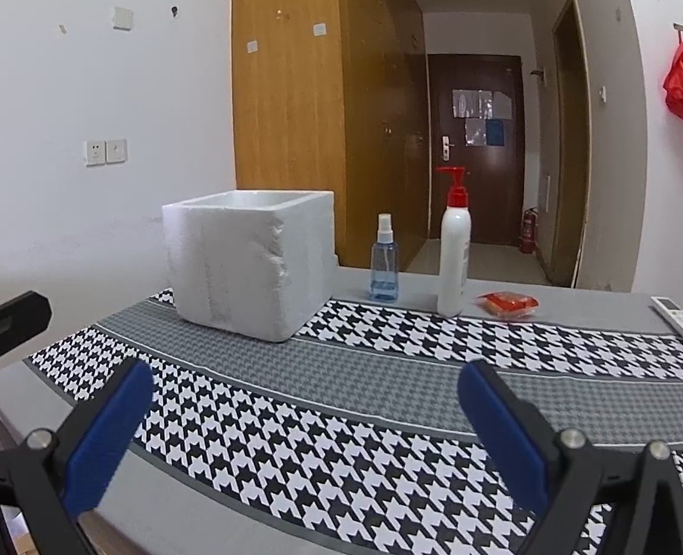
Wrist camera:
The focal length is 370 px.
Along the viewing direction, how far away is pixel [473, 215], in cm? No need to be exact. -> 376 cm
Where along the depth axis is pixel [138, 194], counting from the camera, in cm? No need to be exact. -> 120 cm
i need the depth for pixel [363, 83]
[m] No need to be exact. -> 1.63 m
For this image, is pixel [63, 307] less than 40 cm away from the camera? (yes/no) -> no
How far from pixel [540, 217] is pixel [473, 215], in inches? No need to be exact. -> 30 in
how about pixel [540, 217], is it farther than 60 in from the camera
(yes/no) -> yes
